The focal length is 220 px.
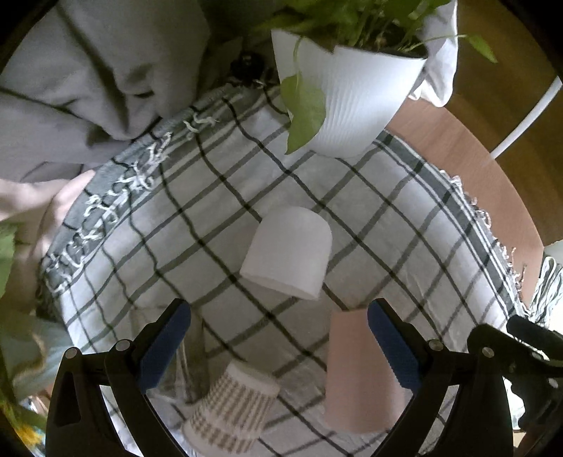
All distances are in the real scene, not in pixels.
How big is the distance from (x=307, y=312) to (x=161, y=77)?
0.282m

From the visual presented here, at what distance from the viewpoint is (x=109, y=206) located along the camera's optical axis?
0.230 meters

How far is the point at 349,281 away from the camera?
0.209 m

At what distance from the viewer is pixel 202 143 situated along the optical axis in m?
0.257

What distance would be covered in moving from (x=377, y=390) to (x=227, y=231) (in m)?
0.209

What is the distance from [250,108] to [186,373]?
1.094ft

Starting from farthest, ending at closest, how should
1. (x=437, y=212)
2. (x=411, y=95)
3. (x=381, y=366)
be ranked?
(x=411, y=95) > (x=437, y=212) > (x=381, y=366)

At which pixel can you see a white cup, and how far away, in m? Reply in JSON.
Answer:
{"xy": [288, 251], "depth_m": 0.151}

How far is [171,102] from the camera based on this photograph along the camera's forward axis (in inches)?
7.84

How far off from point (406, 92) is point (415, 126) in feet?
0.551

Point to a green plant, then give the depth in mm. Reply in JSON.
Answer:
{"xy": [307, 111], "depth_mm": 125}

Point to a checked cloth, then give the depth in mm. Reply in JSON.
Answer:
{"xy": [183, 246], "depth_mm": 227}

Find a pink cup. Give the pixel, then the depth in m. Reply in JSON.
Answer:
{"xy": [359, 373], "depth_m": 0.132}

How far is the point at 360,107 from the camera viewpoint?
149 millimetres

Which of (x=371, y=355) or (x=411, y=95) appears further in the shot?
(x=411, y=95)

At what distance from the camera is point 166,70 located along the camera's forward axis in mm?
142

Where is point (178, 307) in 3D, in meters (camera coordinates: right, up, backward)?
(-0.051, -0.035, -0.097)

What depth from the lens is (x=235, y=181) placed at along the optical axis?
24.4 centimetres

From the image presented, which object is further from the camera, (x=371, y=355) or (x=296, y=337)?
(x=296, y=337)

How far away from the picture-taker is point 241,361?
194 mm

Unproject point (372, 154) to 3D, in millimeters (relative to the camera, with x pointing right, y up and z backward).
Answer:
(121, 108, -244)
